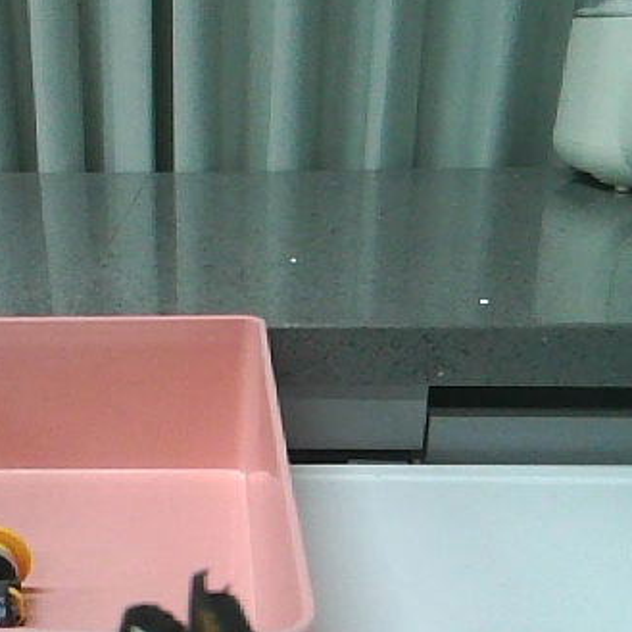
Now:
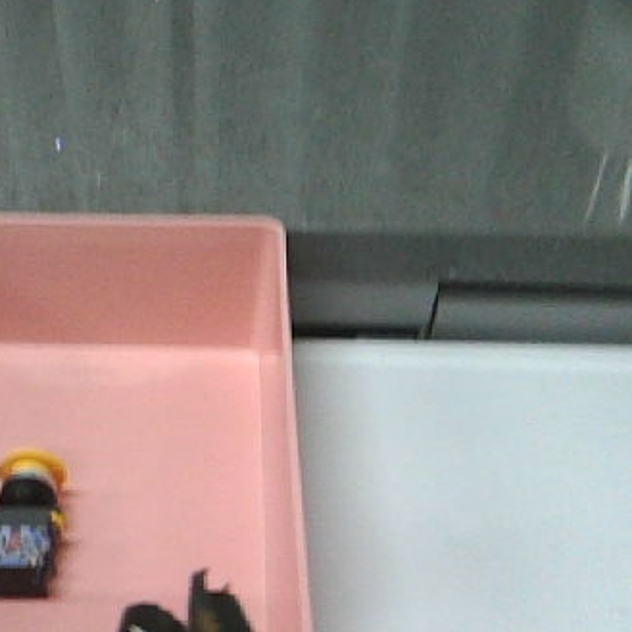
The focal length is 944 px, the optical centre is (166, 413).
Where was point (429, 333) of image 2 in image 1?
[423, 457]
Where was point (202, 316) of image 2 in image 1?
[184, 425]
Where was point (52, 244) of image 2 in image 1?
[27, 345]
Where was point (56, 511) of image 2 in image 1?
[16, 589]
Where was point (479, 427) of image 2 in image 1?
[488, 526]
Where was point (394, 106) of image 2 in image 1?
[369, 255]
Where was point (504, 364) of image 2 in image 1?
[507, 475]
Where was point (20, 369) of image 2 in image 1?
out of view
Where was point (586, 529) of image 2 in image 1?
[625, 614]
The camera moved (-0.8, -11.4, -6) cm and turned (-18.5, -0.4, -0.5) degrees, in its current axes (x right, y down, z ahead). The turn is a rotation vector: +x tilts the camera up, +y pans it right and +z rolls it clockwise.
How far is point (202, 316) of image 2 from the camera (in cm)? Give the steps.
Same point in image 1: (184, 425)
Lens distortion: small
Without the rotation = (184, 425) rotated by (18.5, 0.4, 0.5) degrees = (193, 111)
Disparity in y = 111 - 316 = -205 px
Pixels from centre = 111 - 413 = -302 px
Depth = (focal length × move down - pixels from centre × move ahead) / disparity = (944 × (-11.4) - (-302) × (-6)) / (-205) = (-10761.6 - 1812) / (-205) = -12573.6 / (-205) = 61.3 cm
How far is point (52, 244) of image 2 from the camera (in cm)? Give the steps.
Same point in image 1: (27, 345)
Lens distortion: small
Without the rotation = (27, 345) rotated by (18.5, 0.4, 0.5) degrees = (25, 19)
Disparity in y = 19 - 244 = -225 px
Pixels from centre = 19 - 413 = -394 px
Depth = (focal length × move down - pixels from centre × move ahead) / disparity = (944 × (-11.4) - (-394) × (-6)) / (-225) = (-10761.6 - 2364) / (-225) = -13125.6 / (-225) = 58.3 cm
